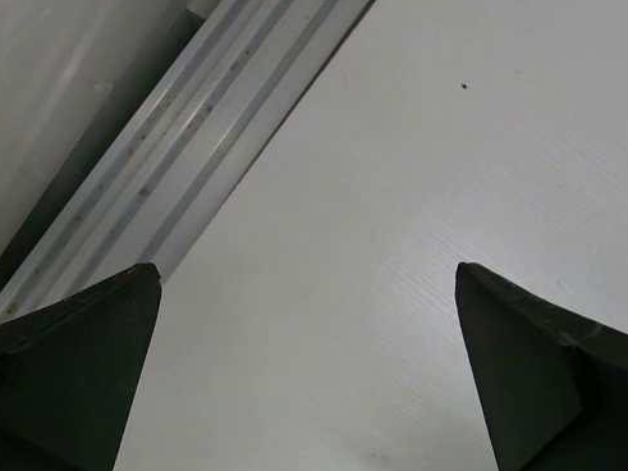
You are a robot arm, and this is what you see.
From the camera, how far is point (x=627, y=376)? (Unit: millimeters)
Close to 66 millimeters.

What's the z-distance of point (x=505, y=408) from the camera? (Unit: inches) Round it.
I'd say 4 inches.

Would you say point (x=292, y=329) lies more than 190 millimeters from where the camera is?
Yep

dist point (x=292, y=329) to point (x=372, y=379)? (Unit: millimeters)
~71 millimeters

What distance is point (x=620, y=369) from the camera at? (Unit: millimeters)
69 millimeters.

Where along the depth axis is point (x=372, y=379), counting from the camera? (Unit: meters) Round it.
It's about 0.38 meters away.

